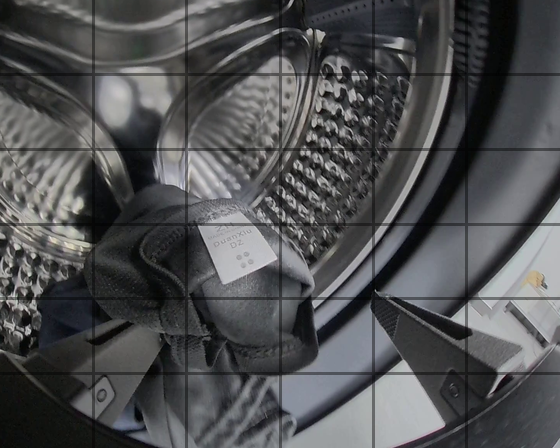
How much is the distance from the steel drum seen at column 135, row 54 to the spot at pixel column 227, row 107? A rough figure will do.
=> About 12 centimeters.
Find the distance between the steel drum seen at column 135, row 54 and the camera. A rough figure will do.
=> About 12 centimeters.
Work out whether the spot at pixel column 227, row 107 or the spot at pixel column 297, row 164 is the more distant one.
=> The spot at pixel column 297, row 164.
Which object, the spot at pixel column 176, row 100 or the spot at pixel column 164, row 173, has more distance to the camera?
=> The spot at pixel column 164, row 173.
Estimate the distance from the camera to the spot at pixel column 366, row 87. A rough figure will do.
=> About 20 centimeters.
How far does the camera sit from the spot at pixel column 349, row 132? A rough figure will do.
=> About 24 centimeters.
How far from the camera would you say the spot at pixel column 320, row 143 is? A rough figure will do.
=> About 28 centimeters.
